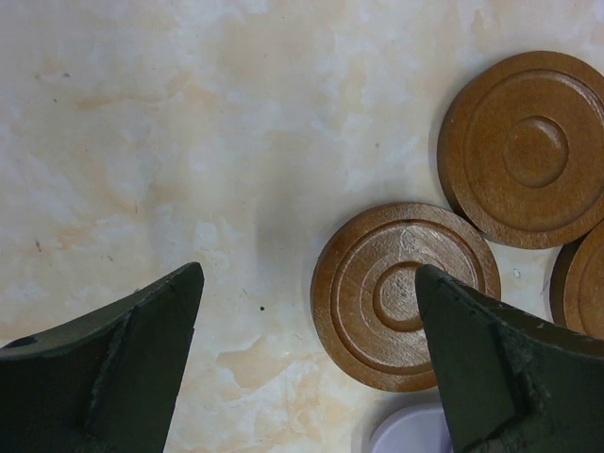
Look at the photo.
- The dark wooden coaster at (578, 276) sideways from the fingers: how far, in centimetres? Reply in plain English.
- The horizontal offset in the image from the tool tip to the dark wooden coaster at (578, 276) is 15.7 cm right.
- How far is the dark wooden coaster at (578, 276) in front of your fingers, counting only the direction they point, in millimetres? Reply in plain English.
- The gripper's remaining advance to be level with the dark wooden coaster at (578, 276) is 35 mm.
